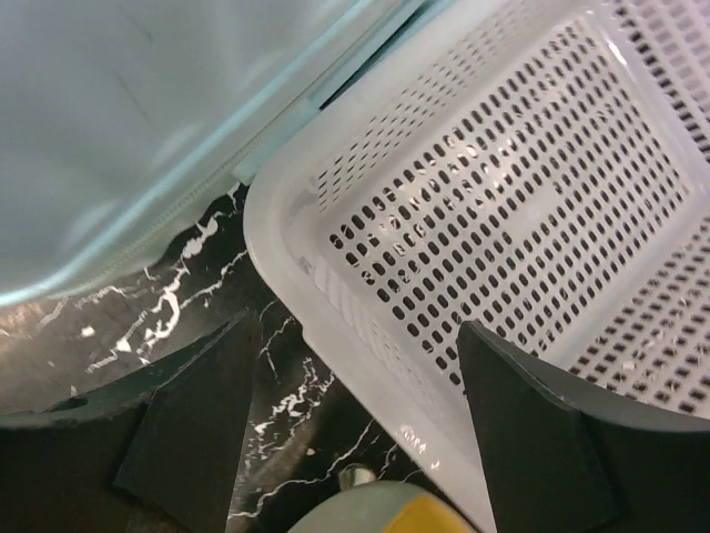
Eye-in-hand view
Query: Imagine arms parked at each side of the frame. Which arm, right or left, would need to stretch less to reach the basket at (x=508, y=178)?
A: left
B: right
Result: B
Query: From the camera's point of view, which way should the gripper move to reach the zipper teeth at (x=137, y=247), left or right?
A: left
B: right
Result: A
